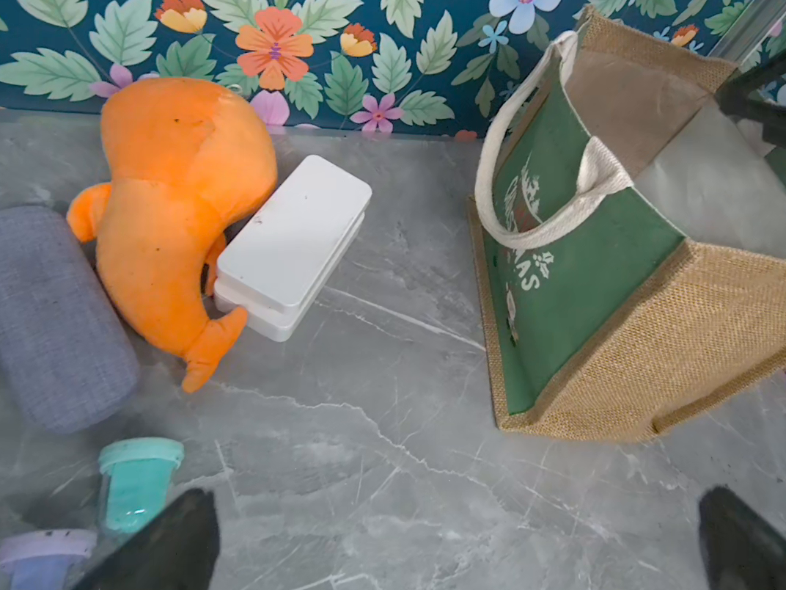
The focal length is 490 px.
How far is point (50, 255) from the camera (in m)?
0.322
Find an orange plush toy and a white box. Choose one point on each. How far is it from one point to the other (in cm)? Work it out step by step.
Orange plush toy: at (182, 202), depth ≈ 34.9 cm
White box: at (292, 240), depth ≈ 38.1 cm
Offset in the image plane ≈ 7.1 cm
Depth offset = 38.1 − 34.9 = 3.2 cm
Total distance = √(offset in the image plane² + depth offset²) = √(7.1² + 3.2²) = 7.8 cm
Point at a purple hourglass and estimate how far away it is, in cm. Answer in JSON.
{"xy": [40, 569], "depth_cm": 24.9}
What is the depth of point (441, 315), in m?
0.463
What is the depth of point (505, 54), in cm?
56.4
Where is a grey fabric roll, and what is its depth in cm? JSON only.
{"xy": [44, 315], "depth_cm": 30.0}
